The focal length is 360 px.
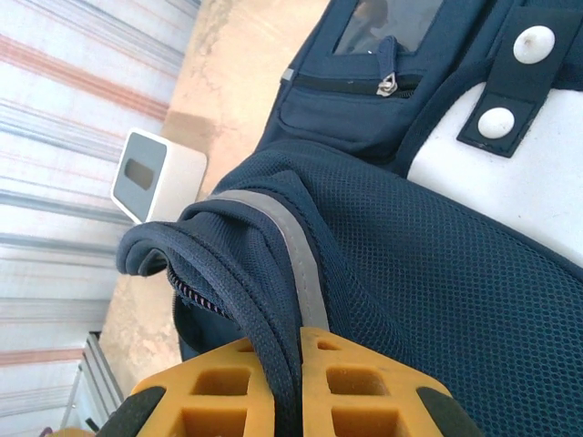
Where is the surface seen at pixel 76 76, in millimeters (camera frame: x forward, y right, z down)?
(591, -354, -232)

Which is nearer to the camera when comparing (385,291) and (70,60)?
(385,291)

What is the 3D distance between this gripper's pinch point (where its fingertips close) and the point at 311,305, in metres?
0.018

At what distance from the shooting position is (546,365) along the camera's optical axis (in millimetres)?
125

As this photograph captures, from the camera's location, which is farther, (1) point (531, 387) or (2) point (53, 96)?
(2) point (53, 96)

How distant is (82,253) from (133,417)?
0.721 meters

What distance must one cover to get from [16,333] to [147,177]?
42.0 centimetres

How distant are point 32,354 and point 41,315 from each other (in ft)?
0.273

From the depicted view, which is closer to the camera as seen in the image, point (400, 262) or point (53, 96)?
point (400, 262)

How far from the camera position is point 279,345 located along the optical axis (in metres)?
0.068

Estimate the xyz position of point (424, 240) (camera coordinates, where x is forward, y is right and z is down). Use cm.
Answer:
(15.5, 5.9, 1.1)

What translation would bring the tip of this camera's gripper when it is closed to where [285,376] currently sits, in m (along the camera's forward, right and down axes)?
(-0.029, -0.001, -0.005)

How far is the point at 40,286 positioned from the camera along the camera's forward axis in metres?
0.647

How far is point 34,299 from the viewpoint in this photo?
64.8cm

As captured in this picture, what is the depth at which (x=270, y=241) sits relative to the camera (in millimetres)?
101

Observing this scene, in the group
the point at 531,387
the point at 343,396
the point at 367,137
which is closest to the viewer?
the point at 343,396

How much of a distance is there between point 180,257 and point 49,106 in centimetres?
64.4

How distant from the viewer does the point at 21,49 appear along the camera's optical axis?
0.537m

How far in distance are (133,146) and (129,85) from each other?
144 millimetres

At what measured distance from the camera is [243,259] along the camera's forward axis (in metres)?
0.090

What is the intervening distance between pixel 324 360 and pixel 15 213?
694 millimetres

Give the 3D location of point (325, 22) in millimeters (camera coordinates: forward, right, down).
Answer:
(276, 28, -150)

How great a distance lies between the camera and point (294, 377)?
6.6cm

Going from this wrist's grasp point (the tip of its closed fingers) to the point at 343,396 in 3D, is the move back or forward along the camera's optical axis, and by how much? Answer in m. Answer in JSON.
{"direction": "back", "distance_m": 0.032}

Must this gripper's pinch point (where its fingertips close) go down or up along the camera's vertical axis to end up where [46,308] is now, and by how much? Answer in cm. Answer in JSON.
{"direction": "down", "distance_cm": 13.8}

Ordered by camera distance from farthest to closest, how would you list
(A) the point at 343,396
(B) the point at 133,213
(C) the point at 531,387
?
(B) the point at 133,213 > (C) the point at 531,387 > (A) the point at 343,396

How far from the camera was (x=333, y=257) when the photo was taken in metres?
0.136
